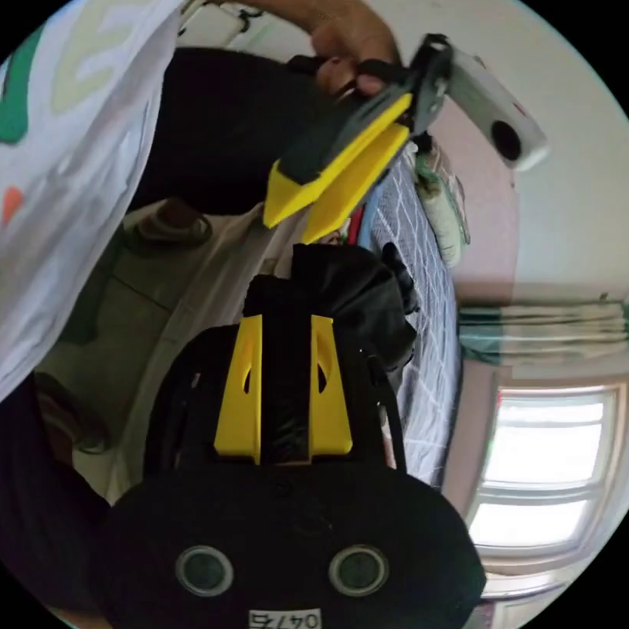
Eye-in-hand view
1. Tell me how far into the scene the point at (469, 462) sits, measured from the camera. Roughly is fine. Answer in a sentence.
The range from the camera to the point at (469, 462) is 1.3 metres.
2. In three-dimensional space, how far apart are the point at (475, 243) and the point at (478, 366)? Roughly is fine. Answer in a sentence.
Going straight from the point at (475, 243) to the point at (478, 366) covers 1.1 metres.
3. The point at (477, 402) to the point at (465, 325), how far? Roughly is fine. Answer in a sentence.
The distance separating the point at (477, 402) and the point at (465, 325) is roughly 0.7 metres.
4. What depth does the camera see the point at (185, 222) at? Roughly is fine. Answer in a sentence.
By my estimate, the point at (185, 222) is 0.4 metres from the camera.
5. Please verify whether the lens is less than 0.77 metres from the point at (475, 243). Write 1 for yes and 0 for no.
0
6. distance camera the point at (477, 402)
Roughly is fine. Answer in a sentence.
Along the camera's viewing axis, the point at (477, 402) is 1.5 metres out.
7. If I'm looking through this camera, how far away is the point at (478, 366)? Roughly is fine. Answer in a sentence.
Seen from the camera, the point at (478, 366) lies at a depth of 1.6 metres.
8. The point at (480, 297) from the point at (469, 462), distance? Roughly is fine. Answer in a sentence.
The real-world distance between the point at (480, 297) and the point at (469, 462) is approximately 1.4 metres.
